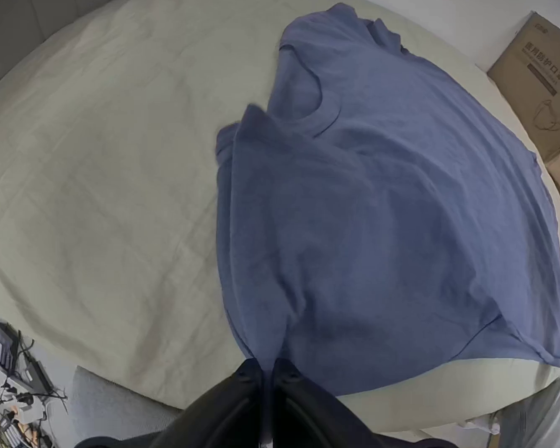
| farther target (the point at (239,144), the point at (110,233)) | the point at (239,144) |
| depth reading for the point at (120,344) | 0.10 meters |
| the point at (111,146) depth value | 0.15 meters |
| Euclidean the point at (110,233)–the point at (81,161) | 0.07 meters |
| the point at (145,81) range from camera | 0.18 meters |
